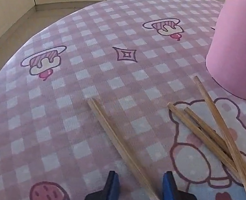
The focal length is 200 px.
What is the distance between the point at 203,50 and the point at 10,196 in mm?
233

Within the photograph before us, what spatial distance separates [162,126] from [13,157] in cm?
11.7

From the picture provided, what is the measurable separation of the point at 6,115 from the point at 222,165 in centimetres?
18.3

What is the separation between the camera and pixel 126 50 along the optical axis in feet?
0.671

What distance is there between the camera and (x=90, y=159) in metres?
0.130

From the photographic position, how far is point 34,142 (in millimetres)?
138

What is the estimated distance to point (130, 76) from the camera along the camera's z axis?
0.180 m

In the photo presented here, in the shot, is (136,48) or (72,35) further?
(72,35)

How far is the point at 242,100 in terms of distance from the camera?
16.2 cm

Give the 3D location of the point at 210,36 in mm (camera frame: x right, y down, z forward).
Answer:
(111, -86, 230)

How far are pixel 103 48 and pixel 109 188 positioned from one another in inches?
5.92

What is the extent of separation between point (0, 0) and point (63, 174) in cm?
181.4

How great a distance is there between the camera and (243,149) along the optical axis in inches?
5.16

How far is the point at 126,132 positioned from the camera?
0.469 feet

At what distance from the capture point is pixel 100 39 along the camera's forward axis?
21.9 cm

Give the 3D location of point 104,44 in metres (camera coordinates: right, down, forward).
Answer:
(-0.021, -0.061, 0.212)

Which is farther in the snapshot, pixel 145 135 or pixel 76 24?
pixel 76 24

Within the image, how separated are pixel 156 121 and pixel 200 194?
0.063 metres

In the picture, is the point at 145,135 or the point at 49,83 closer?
the point at 145,135

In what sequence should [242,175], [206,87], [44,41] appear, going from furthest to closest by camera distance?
[44,41]
[206,87]
[242,175]

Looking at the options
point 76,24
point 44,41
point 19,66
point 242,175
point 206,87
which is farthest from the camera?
point 76,24

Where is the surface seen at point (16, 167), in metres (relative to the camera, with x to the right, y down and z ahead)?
(-0.080, 0.047, 0.125)

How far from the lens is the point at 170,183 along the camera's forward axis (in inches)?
3.91
